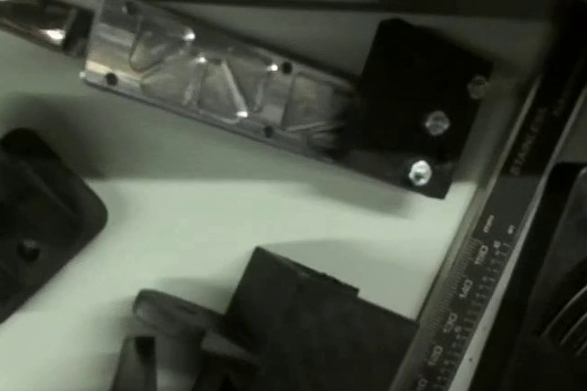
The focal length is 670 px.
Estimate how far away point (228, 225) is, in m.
0.17
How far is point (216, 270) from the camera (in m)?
0.17
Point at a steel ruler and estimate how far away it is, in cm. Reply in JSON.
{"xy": [466, 290], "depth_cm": 18.2}
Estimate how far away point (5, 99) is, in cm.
15.5
